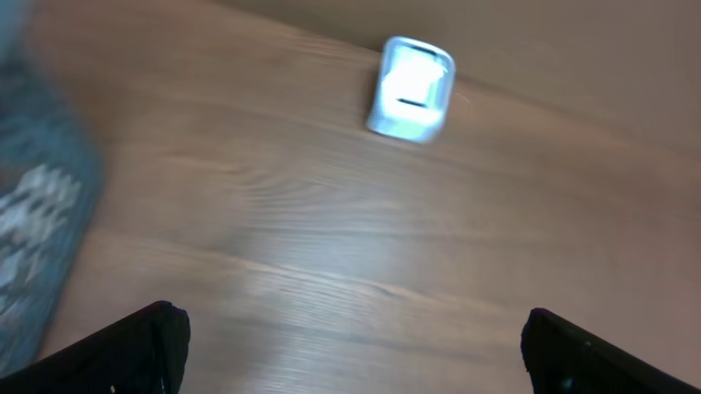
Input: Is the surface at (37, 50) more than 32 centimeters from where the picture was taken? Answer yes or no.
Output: yes
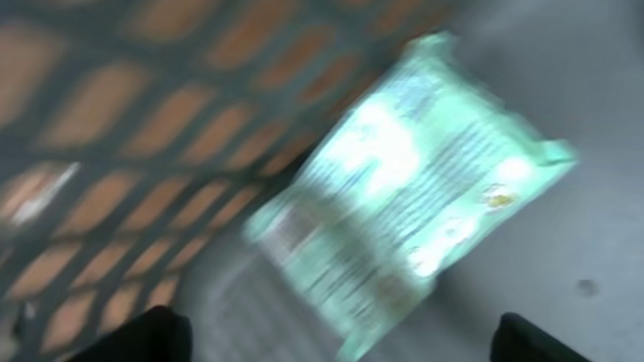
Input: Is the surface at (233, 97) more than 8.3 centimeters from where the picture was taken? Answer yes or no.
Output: yes
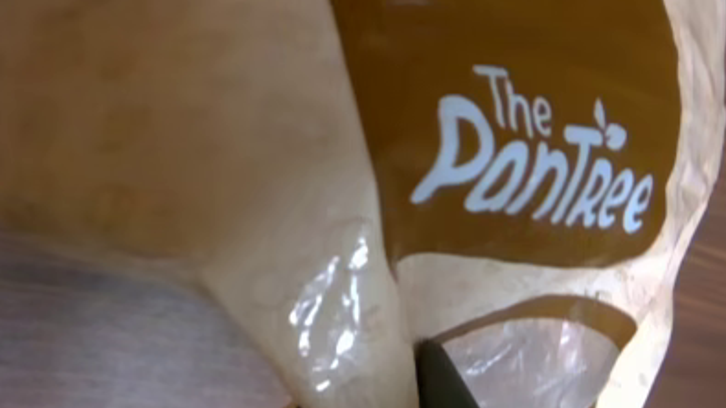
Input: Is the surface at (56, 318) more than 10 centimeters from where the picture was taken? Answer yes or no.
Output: yes
